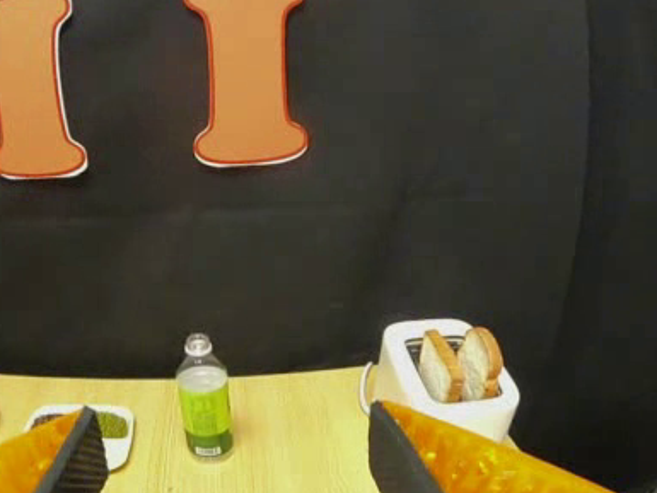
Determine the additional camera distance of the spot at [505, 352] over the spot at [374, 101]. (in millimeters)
By about 221 millimeters.
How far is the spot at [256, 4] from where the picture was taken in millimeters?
The spot at [256, 4] sits about 657 millimeters away.
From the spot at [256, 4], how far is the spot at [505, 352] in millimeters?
Around 785 millimeters, point to point.
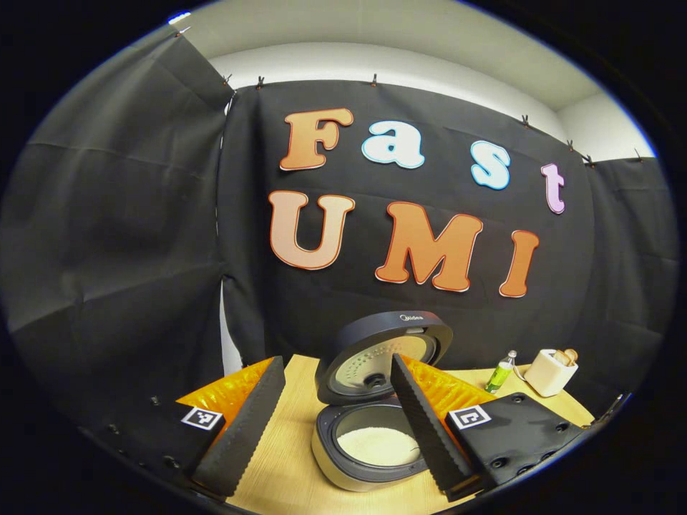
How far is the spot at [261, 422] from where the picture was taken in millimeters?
The spot at [261, 422] sits about 86 millimeters away.
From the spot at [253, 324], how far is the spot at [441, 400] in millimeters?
Around 1036 millimeters, point to point.
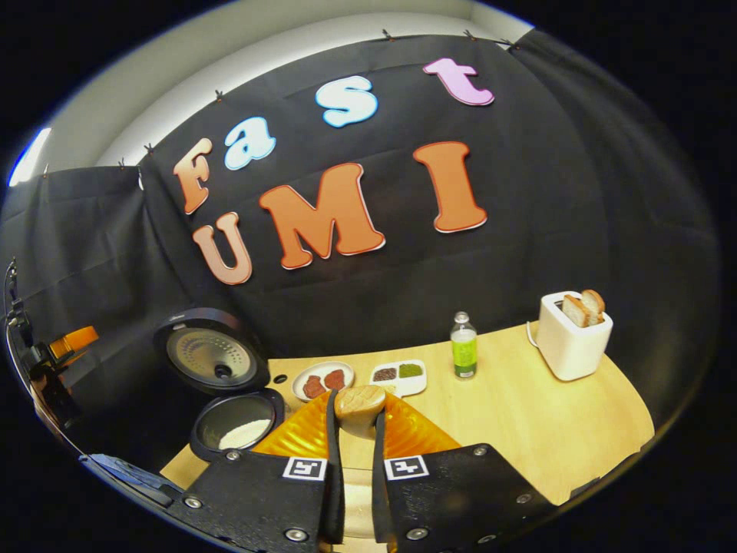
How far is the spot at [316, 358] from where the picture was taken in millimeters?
The spot at [316, 358] sits about 868 millimeters away.
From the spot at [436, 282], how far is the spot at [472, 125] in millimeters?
Around 573 millimeters, point to point.
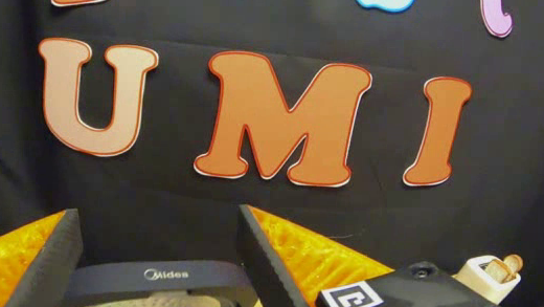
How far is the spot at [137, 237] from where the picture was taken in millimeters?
The spot at [137, 237] sits about 812 millimeters away.
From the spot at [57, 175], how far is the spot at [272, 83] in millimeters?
Around 636 millimeters, point to point.
